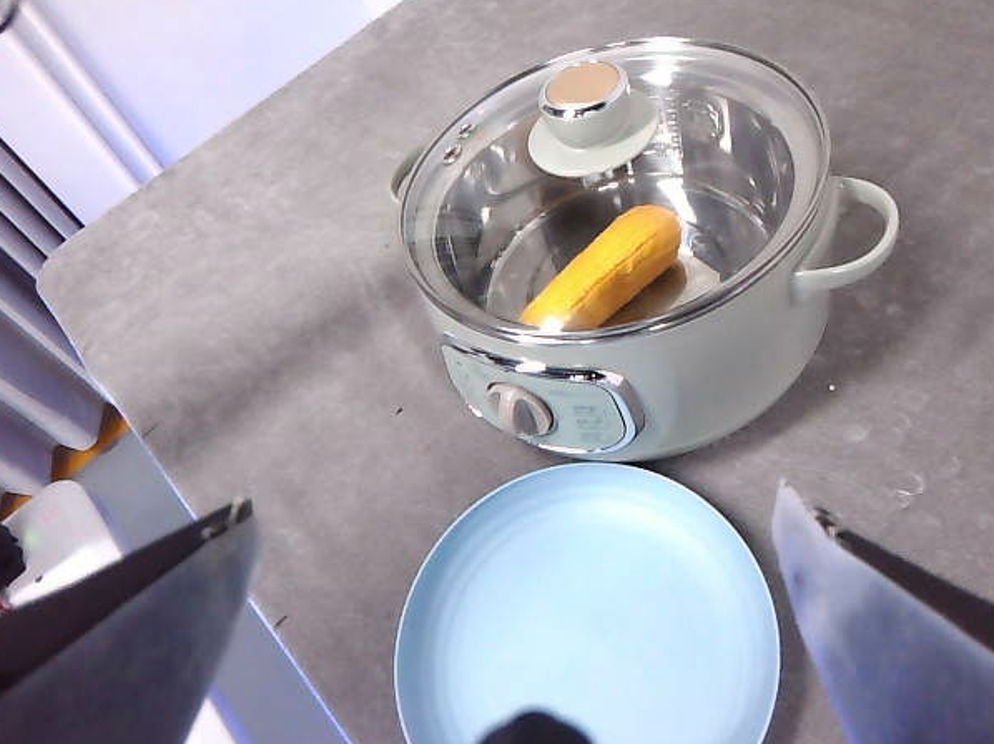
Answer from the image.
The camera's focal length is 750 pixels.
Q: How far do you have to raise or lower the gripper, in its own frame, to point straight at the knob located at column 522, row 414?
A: 9.3 centimetres down
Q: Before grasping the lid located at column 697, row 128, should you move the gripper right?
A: yes
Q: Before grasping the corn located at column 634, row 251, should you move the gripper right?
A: yes
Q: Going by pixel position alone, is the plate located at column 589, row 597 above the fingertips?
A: no
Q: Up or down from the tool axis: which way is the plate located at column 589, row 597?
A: down
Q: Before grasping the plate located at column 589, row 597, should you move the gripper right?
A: yes
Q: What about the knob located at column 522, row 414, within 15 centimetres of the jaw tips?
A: no
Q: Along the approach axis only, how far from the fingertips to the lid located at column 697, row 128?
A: 37.9 centimetres
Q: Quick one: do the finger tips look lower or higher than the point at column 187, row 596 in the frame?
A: higher
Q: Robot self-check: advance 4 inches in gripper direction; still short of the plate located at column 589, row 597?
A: yes
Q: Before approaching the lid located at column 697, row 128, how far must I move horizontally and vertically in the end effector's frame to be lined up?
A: 11.0 centimetres right and 4.6 centimetres up
